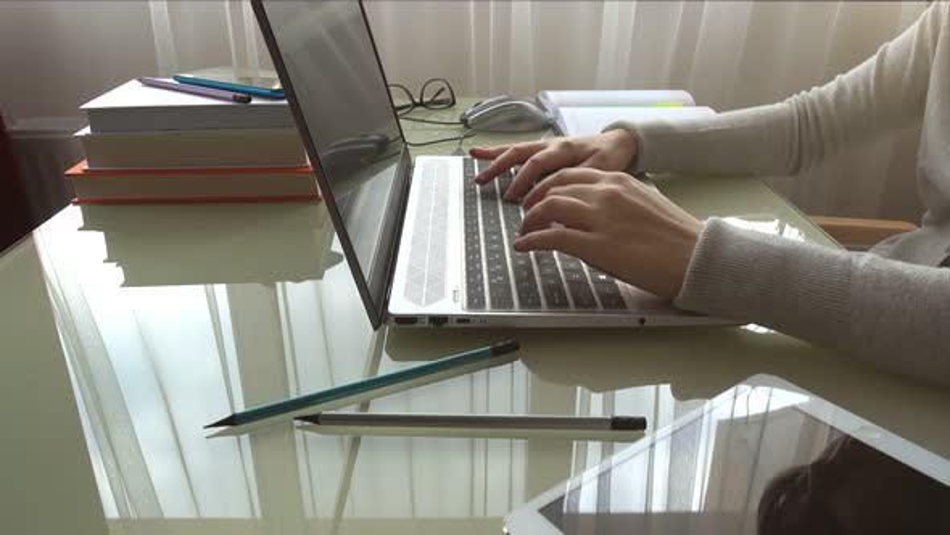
Operator: Looking at the picture, what's the actual width of the blue pencil seen at (375,382)? In inches, please.
Robot: 0.3
Operator: Pick the farther one: the closed book seen at (192,184) or the open notebook seen at (617,108).
Robot: open notebook
Operator: Please, the length of the blue pencil seen at (375,382)? In inches, please.
Robot: 7.4
Operator: What is the longest measurement of the white book seen at (194,149)? In inches, please.
Robot: 6.9
Operator: The blue pencil seen at (375,382) — depth? In inches, please.
Robot: 22.0
Operator: Any idea how far the pencil seen at (477,419) is from the blue pencil seen at (375,382)? In inches, please.
Robot: 2.6
